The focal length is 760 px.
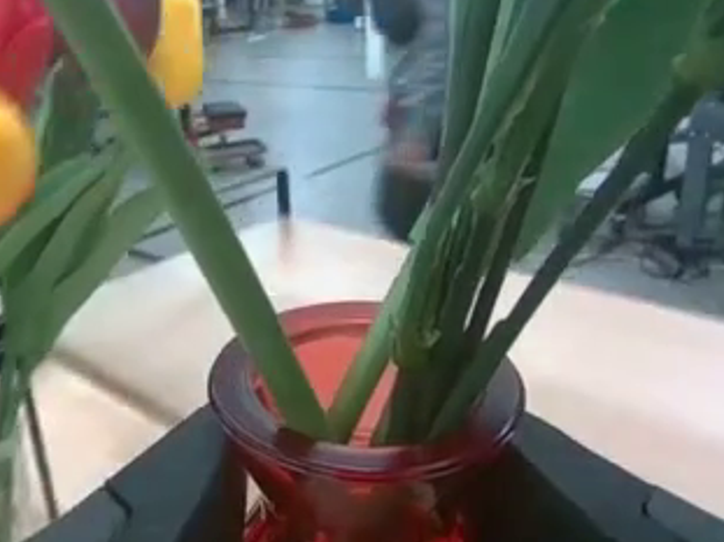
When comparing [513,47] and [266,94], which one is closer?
[513,47]

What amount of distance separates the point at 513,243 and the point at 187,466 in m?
0.04

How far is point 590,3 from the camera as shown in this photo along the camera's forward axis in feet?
0.24

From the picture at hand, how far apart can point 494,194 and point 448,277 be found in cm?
1.1

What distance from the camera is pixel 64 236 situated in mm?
270

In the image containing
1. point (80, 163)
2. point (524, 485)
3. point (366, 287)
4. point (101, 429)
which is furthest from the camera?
point (101, 429)

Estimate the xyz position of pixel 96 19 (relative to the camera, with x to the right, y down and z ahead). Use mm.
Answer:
(-24, -23, 67)

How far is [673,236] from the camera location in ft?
10.25

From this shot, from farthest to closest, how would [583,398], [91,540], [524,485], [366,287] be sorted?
[366,287]
[583,398]
[524,485]
[91,540]

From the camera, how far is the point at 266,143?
470.7cm

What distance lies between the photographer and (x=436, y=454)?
0.279ft

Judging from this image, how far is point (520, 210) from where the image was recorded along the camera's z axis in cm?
8.4

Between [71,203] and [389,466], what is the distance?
0.715ft

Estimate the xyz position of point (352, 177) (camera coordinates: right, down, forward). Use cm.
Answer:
(-6.2, -49.0, 403.6)

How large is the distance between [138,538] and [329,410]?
1.32 inches

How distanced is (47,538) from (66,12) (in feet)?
0.15

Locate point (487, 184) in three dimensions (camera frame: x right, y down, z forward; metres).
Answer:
(0.013, -0.009, 0.082)

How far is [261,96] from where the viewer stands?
17.449 ft

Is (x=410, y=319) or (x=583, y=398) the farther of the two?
(x=583, y=398)

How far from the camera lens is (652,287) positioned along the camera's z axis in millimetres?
2738

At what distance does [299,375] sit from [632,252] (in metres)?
3.12

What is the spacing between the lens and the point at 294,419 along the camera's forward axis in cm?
8.8

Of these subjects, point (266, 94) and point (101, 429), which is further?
point (266, 94)
